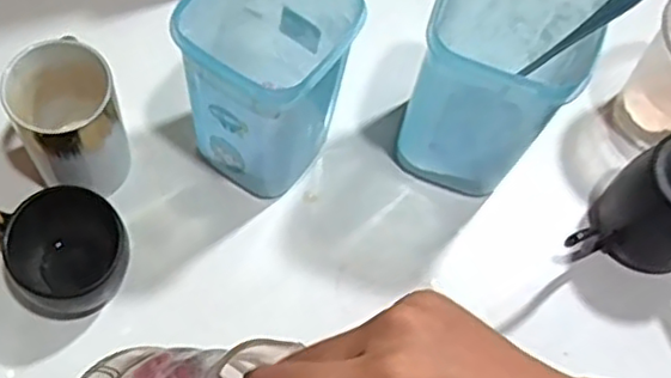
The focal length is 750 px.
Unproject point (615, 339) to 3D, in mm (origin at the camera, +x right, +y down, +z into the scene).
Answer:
(193, 107, 552)

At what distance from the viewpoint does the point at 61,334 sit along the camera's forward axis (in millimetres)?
506

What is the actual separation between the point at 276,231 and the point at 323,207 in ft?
0.133

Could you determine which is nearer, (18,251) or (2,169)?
(18,251)

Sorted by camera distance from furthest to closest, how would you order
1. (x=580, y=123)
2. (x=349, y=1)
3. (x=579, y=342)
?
(x=580, y=123) → (x=579, y=342) → (x=349, y=1)

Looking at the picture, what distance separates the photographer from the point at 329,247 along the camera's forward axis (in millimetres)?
556

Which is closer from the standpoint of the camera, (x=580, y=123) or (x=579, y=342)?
(x=579, y=342)

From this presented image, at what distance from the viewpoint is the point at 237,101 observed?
46.2 cm

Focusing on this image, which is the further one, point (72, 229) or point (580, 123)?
point (580, 123)

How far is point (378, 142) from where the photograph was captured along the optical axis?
59.6cm

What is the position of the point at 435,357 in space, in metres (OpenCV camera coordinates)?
(0.032, 0.055, 0.247)

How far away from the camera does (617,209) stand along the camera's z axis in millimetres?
554

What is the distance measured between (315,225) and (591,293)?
202mm

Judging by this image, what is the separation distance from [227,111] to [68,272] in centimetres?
16.4

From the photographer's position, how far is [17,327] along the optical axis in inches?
19.79

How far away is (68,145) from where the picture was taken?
1.585 feet

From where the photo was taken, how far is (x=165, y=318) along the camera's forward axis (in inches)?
20.25

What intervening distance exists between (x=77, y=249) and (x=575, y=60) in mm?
357

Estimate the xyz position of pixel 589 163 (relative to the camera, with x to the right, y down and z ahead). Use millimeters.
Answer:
(190, -17, 613)

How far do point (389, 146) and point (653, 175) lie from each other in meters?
0.180

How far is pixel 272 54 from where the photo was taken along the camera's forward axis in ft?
1.869

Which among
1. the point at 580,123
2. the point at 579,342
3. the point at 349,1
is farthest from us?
the point at 580,123
